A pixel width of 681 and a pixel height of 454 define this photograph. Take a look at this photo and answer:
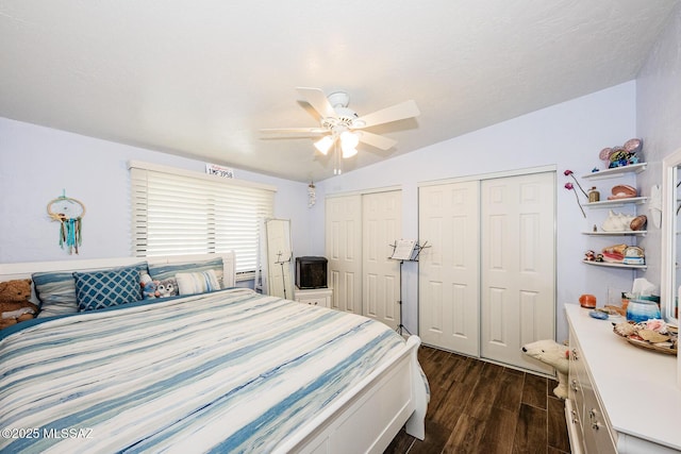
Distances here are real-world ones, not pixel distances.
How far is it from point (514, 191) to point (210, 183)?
138 inches

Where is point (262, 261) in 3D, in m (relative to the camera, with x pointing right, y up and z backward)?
(-1.10, -0.48, -3.72)

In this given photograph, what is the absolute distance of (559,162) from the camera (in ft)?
8.32

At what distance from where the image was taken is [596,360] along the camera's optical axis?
1176 millimetres

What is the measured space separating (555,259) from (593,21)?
193 cm

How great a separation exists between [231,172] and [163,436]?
3118 mm

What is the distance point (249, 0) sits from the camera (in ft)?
4.04

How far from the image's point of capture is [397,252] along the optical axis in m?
3.34

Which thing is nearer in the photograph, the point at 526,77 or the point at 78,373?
the point at 78,373

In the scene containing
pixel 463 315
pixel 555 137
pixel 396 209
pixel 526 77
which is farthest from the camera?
pixel 396 209

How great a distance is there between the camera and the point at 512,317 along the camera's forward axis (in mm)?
2801

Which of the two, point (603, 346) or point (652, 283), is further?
point (652, 283)

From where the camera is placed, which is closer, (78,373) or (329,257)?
(78,373)

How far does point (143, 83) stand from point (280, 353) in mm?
1931

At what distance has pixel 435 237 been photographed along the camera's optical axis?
3.29m

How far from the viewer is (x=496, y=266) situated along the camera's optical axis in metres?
2.91

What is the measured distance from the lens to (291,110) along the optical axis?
218 centimetres

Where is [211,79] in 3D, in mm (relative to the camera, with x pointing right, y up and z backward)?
(-860, 984, -1756)

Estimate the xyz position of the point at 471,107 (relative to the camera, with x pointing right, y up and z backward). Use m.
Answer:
(1.22, 1.11, -2.46)

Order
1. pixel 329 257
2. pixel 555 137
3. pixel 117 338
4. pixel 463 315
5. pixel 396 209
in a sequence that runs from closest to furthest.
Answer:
1. pixel 117 338
2. pixel 555 137
3. pixel 463 315
4. pixel 396 209
5. pixel 329 257

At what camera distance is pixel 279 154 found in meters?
3.20

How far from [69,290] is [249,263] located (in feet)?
6.09

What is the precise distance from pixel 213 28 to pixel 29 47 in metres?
0.99
